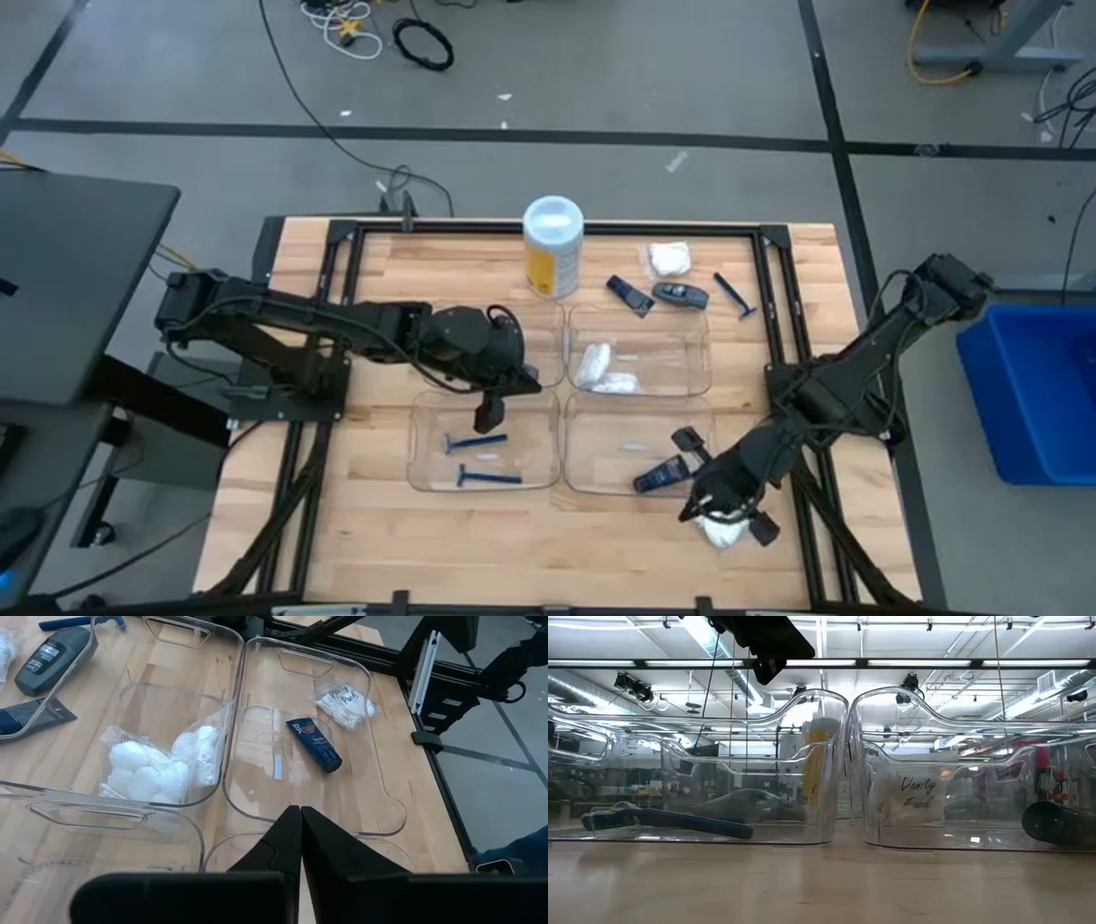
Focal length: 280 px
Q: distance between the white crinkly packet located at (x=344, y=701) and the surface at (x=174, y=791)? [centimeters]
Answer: 32.1 cm
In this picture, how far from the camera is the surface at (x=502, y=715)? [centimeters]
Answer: 228.4 cm
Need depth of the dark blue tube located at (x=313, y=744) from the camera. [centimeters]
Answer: 39.2 cm
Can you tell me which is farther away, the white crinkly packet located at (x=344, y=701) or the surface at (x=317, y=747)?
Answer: The white crinkly packet located at (x=344, y=701)
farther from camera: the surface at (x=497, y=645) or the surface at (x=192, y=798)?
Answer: The surface at (x=497, y=645)
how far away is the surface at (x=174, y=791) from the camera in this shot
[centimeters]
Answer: 25.9 cm
